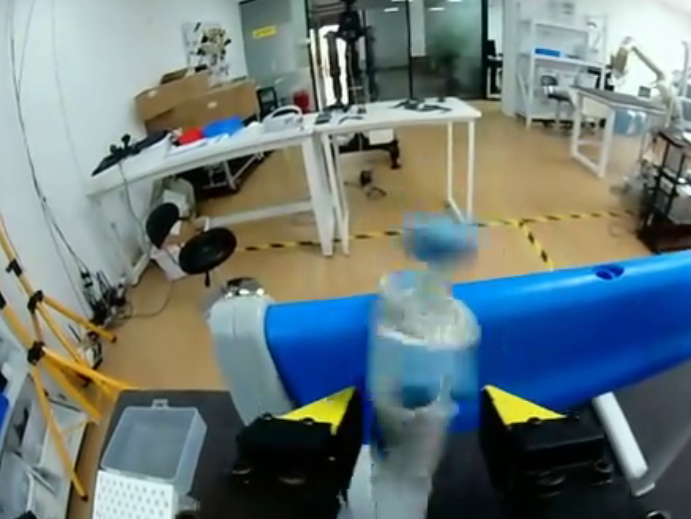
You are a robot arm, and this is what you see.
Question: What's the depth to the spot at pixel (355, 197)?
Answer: 2.49 m.

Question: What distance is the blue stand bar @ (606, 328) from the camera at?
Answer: 0.10 m.

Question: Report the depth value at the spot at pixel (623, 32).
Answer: 2.65 m.

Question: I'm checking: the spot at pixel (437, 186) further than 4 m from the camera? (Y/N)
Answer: N.

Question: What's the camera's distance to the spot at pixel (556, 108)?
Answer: 3.35 m.

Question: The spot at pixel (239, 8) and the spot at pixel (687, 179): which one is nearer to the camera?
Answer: The spot at pixel (687, 179).

